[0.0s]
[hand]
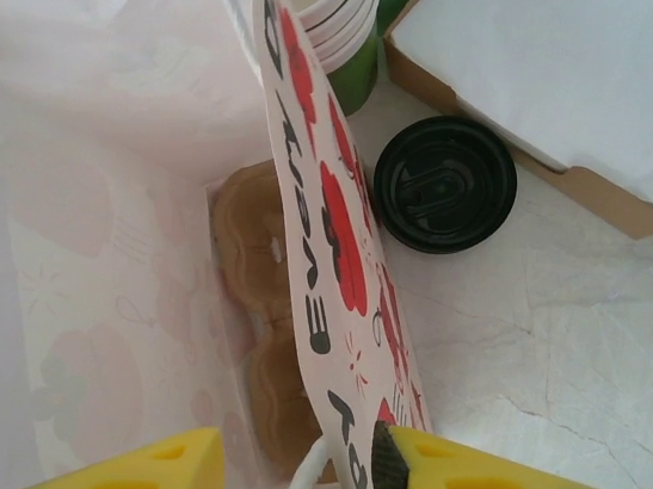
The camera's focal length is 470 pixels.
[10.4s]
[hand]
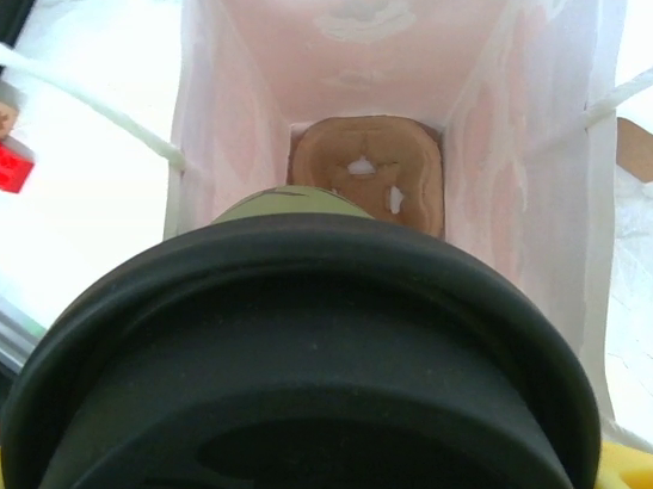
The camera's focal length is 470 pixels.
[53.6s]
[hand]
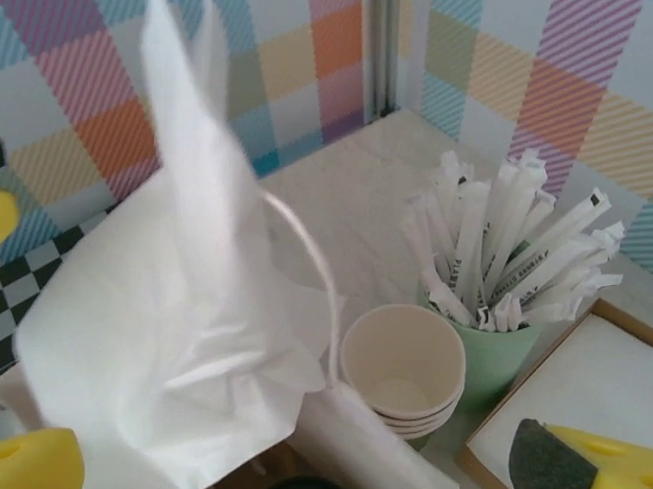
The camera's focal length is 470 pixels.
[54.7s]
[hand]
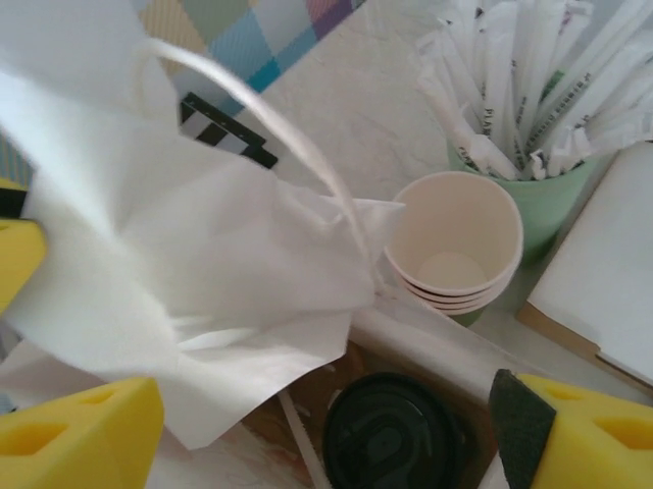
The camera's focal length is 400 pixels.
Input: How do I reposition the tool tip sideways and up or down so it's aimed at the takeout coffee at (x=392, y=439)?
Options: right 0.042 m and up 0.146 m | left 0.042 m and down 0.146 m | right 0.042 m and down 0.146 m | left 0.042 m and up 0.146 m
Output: right 0.042 m and down 0.146 m
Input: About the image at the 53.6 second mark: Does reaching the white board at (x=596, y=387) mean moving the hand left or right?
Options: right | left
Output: right
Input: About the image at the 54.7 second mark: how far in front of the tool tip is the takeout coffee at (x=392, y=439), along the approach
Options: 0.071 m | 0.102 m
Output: 0.102 m
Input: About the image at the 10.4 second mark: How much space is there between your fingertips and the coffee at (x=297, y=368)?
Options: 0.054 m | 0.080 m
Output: 0.054 m
